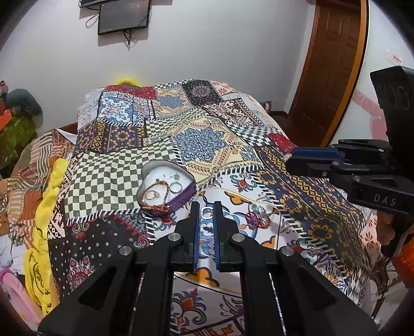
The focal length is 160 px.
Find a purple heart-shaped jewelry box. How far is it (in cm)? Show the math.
Pixel: (168, 187)
Edge pixels: (141, 184), (193, 196)
Size in the image = sqrt((193 - 141)^2 + (196 - 184)^2) = 53 px
Actual size: about 9.2 cm
Distance from the camera = focal length * actual size / size in the image = 160 * 9.2 / 53 = 27.8 cm
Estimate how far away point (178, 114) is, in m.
0.566
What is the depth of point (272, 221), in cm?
20.6
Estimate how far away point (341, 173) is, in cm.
9.0
